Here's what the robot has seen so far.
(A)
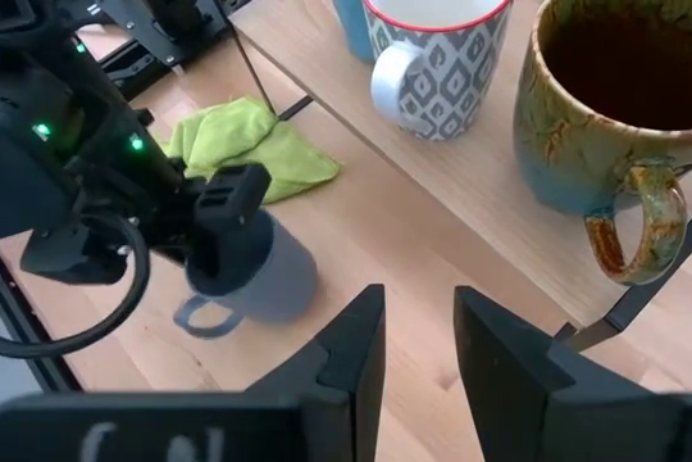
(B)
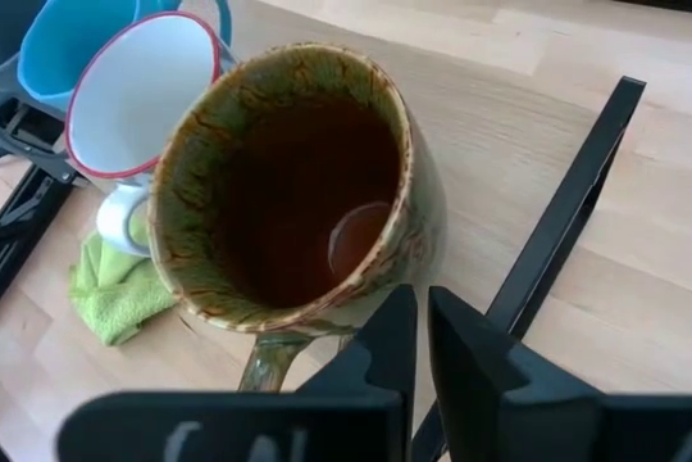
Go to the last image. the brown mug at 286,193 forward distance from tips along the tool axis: 9.8 cm
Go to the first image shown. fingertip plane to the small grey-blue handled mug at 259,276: 18.4 cm
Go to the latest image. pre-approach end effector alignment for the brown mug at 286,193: 5.9 cm to the left and 0.2 cm up
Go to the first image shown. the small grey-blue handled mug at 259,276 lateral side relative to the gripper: left
